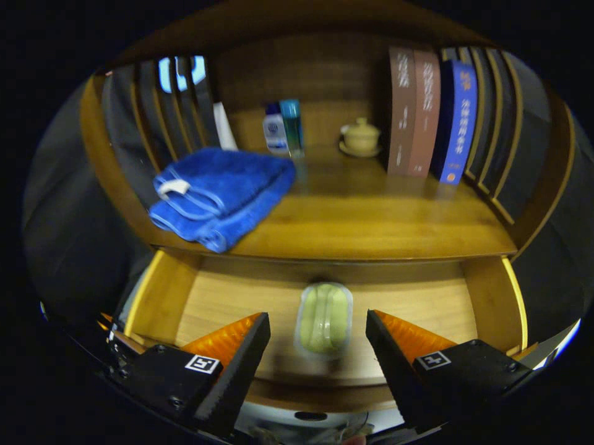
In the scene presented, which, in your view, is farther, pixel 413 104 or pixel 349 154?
pixel 349 154

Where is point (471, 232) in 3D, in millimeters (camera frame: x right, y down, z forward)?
(216, 12, 184)

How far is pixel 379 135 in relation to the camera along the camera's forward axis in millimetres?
325

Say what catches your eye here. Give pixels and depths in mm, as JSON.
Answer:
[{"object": "countertop", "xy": [362, 216], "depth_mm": 238}, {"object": "folded blue towel", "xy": [223, 194], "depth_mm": 218}, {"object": "saucer", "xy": [360, 154], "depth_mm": 354}, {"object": "pulled-out drawer", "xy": [164, 296], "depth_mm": 248}, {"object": "wooden cabinet alcove", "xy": [313, 80], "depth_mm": 325}, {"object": "pale green packet", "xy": [323, 320], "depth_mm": 232}]

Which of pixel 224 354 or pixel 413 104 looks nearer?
pixel 224 354

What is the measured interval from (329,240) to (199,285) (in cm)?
25.4

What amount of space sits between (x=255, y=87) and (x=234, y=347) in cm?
50.4

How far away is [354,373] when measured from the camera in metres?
0.180

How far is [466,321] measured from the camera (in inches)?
7.20

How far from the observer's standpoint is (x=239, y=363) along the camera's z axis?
0.231 ft

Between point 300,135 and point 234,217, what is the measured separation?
0.812 ft

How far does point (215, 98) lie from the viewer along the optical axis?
362 mm

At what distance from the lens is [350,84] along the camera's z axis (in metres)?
0.317

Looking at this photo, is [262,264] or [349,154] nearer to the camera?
[262,264]

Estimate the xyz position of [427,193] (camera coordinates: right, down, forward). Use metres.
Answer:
(0.194, -0.054, 0.257)

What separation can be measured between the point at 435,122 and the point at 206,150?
36.9cm

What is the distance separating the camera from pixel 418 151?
26.2 centimetres

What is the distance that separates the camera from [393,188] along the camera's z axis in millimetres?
277
